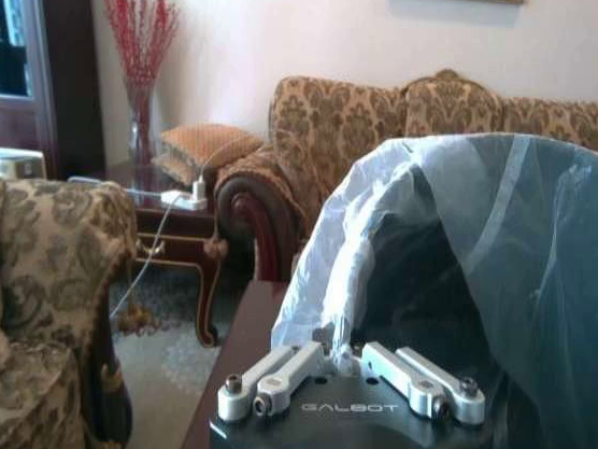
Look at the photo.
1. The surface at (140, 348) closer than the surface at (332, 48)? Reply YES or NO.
YES
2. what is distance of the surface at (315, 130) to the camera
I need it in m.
approximately 1.86 m
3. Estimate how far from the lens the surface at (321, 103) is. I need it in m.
approximately 1.87 m
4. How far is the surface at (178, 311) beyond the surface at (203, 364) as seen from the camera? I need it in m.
approximately 0.30 m
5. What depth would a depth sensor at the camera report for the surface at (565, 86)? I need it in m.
approximately 2.00 m
